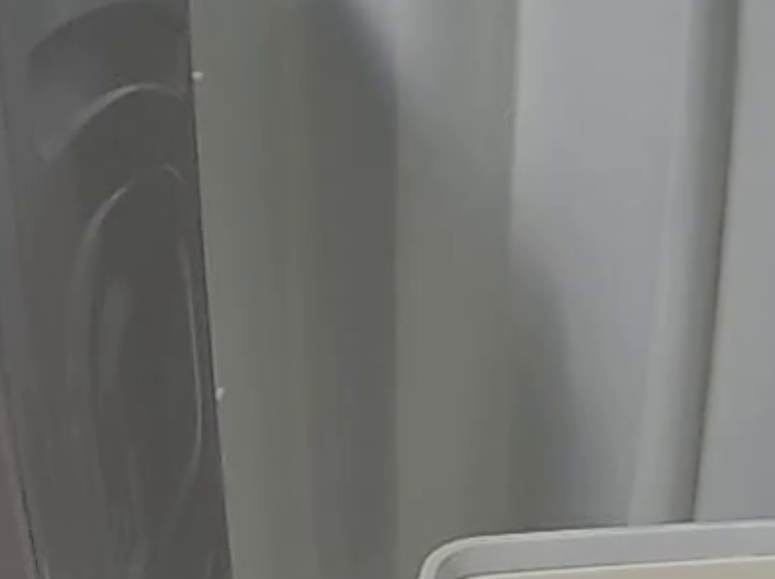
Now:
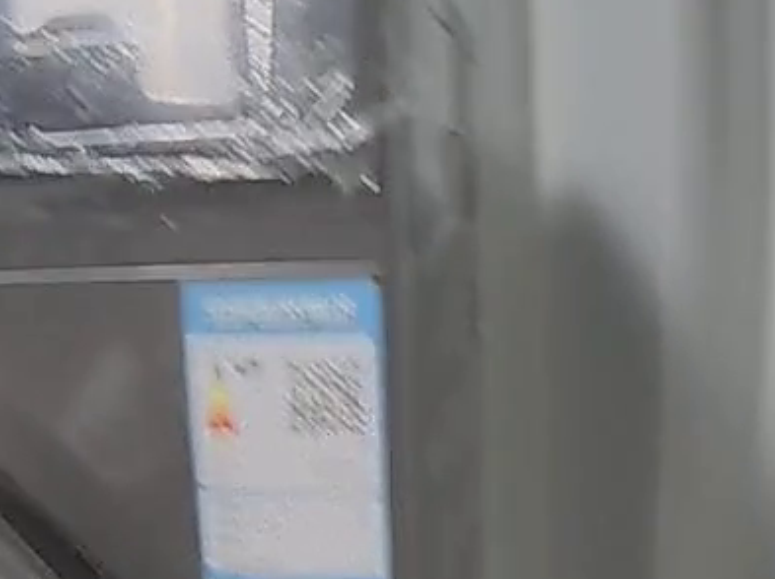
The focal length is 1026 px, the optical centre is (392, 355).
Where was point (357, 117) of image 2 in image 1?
out of view
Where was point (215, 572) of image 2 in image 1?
out of view
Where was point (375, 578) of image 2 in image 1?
out of view
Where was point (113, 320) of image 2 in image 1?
out of view
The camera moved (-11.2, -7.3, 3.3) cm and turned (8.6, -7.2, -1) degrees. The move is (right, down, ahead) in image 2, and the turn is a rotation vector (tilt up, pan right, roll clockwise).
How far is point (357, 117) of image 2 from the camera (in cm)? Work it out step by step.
Same point in image 1: out of view, so can't triangulate
Depth by eye ≈ 32.0 cm
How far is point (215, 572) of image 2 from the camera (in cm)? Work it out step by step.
Same point in image 1: out of view, so can't triangulate
Depth by eye ≈ 36.7 cm
